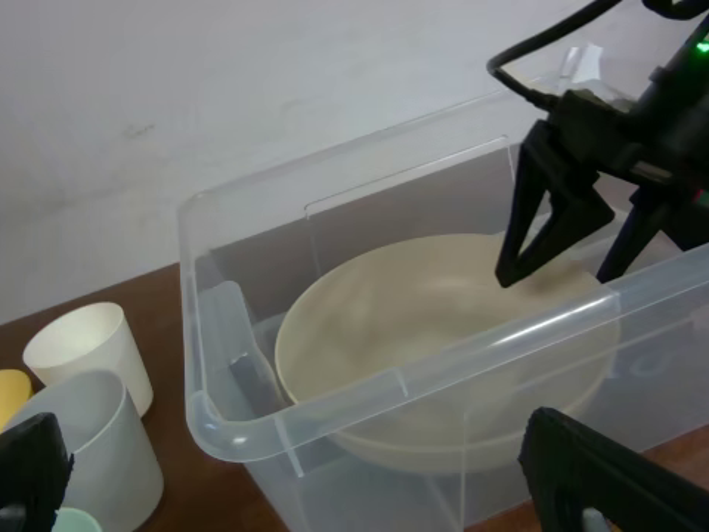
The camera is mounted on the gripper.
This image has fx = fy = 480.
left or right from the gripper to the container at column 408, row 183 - Right
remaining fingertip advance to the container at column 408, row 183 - 33.5 cm
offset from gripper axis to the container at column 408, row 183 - Right by 9.4 cm / down by 4.6 cm
